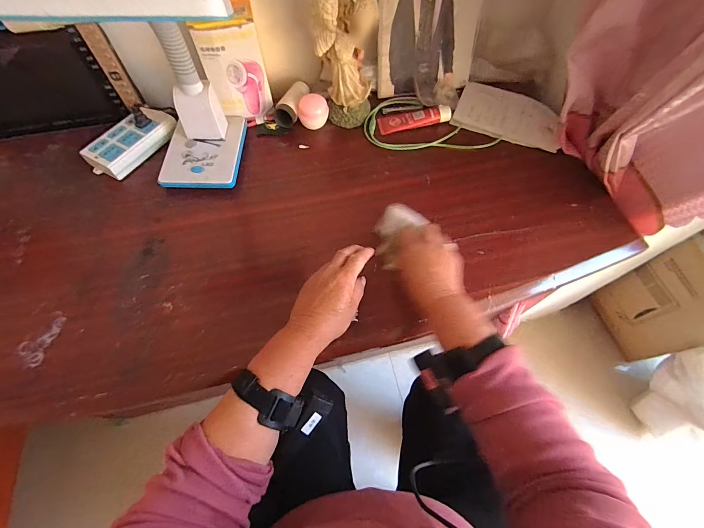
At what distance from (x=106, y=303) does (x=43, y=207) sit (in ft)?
0.771

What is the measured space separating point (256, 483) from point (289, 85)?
0.670 meters

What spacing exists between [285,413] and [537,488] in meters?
0.241

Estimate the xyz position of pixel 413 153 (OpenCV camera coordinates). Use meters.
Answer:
(0.115, -0.206, 0.603)

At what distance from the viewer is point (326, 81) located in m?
0.664

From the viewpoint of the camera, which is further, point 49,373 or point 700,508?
point 700,508

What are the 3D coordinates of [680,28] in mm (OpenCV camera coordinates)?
(440, -316, 435)

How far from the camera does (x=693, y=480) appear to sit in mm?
1199

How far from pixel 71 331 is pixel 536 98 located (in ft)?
3.152

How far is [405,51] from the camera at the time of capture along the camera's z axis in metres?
0.617

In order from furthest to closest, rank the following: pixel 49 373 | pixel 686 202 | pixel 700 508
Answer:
pixel 700 508 > pixel 686 202 > pixel 49 373

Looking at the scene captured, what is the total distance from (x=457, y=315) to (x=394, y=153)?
0.345m

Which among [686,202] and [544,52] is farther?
[544,52]

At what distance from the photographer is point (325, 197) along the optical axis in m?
0.570

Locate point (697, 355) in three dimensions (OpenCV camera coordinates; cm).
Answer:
(80.8, 21.5, 75.8)

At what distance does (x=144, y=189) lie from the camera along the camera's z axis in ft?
1.834

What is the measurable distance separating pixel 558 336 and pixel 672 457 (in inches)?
29.62

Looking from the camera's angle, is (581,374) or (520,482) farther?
(581,374)

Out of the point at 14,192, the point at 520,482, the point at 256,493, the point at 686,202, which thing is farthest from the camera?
the point at 14,192

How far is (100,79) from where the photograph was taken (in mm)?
579

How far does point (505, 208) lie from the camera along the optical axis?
1.826 feet

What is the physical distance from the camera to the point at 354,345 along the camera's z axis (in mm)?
467

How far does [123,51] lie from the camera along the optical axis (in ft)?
1.903
